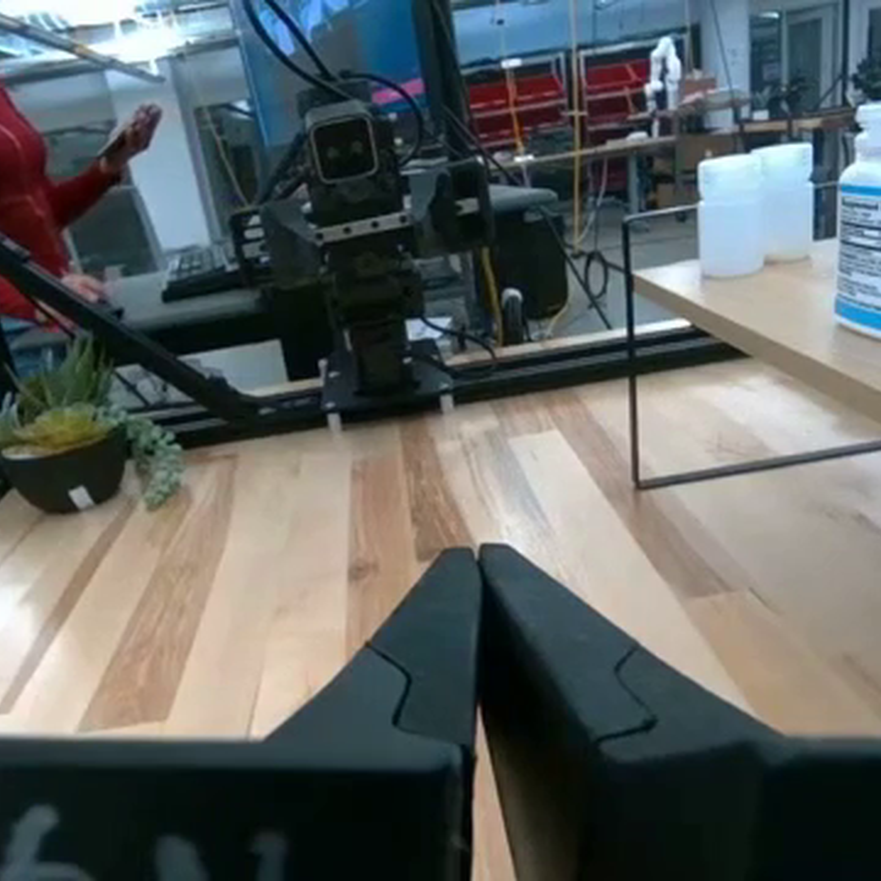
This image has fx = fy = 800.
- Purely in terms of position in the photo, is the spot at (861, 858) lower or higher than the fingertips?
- The spot at (861, 858) is lower in the photo.
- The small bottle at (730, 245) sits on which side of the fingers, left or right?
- Hmm, right.
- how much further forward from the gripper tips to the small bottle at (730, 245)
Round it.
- 35 cm along the approach axis.
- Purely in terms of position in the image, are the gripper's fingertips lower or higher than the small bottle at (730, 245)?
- In the image, the gripper's fingertips appear lower than the small bottle at (730, 245).
